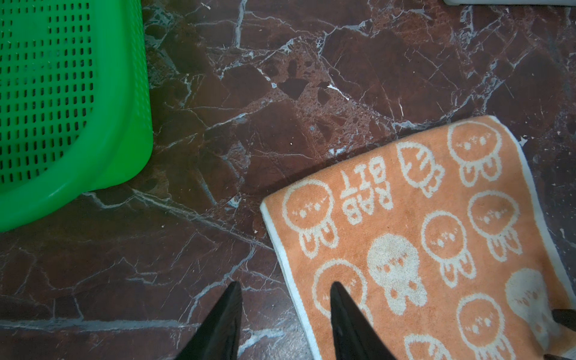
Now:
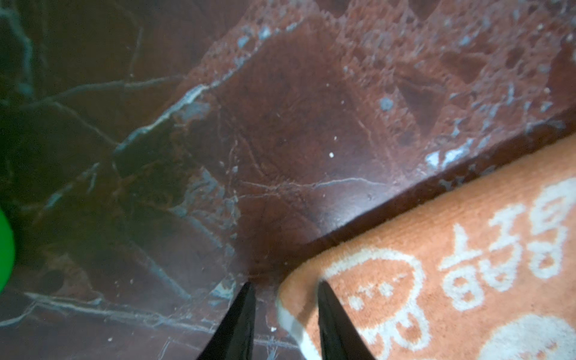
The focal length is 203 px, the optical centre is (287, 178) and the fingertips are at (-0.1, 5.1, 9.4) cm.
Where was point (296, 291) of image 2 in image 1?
[273, 201]
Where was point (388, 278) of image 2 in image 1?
[318, 200]
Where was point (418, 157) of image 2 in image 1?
[325, 149]
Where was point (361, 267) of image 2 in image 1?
[305, 188]
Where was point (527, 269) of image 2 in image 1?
[378, 203]
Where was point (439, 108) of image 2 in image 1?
[331, 132]
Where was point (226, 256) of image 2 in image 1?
[240, 182]
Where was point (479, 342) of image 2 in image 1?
[366, 247]
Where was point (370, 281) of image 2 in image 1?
[310, 200]
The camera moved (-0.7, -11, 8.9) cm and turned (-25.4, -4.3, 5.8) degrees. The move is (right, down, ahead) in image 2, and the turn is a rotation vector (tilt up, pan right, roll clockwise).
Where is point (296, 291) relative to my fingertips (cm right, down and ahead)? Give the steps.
Match in image 1: (273, 201)
Lens distortion: small
Corrected for the turn = (273, 201) rotated by (25.4, 4.3, -5.8) degrees = (286, 109)
Shift in y = 109 - 291 = -182 px
Pixels from centre = 109 - 178 = -69 px
Depth = (focal length × move down - pixels from centre × move ahead) / shift = (203 × (-11) - (-69) × 8.9) / (-182) = (-2233 - (-614.1)) / (-182) = -1618.9 / (-182) = 8.9 cm
Right of the camera ≈ 0.4 cm
Down from the camera ≈ 4.6 cm
From the fingertips = (right, down, depth) - fingertips = (0.4, 4.6, 8.9) - (-0.1, 5.1, 9.4) = (0.5, -0.5, -0.5) cm
Between the fingers? yes
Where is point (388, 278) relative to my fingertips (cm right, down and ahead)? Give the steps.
Match in image 1: (318, 200)
Lens distortion: small
Corrected for the turn = (318, 200) rotated by (25.4, 4.3, -5.8) degrees = (334, 103)
Shift in y = 103 - 278 = -175 px
Pixels from centre = 103 - 178 = -75 px
Depth = (focal length × move down - pixels from centre × move ahead) / shift = (203 × (-11) - (-75) × 8.9) / (-175) = (-2233 - (-667.5)) / (-175) = -1565.5 / (-175) = 8.9 cm
Right of the camera ≈ 4.5 cm
Down from the camera ≈ 4.1 cm
From the fingertips = (right, down, depth) - fingertips = (4.5, 4.1, 8.9) - (-0.1, 5.1, 9.4) = (4.6, -1.0, -0.5) cm
Between the fingers? maybe
